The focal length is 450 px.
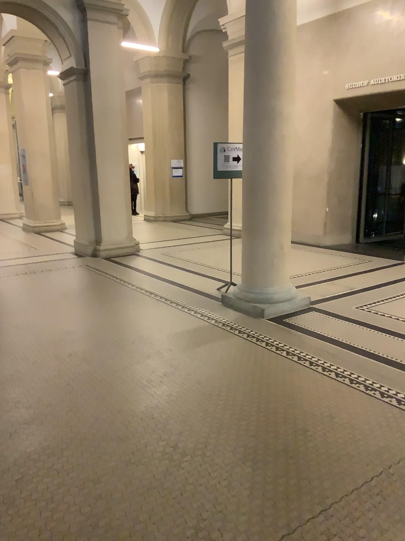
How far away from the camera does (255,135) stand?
4.57 m

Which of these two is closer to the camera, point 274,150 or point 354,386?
point 354,386

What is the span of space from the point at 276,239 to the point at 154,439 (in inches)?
107

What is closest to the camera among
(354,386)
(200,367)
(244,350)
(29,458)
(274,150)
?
(29,458)

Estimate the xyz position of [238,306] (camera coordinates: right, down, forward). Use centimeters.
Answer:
(40, 46, 488)

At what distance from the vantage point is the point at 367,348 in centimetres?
380

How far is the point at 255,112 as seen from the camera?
4.52 meters

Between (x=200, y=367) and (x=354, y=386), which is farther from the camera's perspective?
(x=200, y=367)

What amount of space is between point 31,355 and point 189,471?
2008 millimetres

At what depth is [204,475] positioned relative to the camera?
228 centimetres

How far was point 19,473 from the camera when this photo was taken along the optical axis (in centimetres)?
230

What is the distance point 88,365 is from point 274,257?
2.24m

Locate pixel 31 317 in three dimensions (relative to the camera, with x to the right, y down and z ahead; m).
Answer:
(-1.78, 0.55, 4.69)

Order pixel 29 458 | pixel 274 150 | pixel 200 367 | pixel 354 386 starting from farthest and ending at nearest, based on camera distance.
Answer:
1. pixel 274 150
2. pixel 200 367
3. pixel 354 386
4. pixel 29 458

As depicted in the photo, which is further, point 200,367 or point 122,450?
point 200,367

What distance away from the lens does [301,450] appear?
246 cm

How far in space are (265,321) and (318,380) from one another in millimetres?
1306

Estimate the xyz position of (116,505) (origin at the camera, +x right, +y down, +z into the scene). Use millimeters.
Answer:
(-399, 1119, 2088)

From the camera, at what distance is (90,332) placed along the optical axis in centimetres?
427

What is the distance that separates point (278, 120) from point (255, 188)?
0.71 m

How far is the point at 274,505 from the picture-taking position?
6.80 ft

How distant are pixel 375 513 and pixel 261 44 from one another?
399cm

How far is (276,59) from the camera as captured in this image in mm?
4344
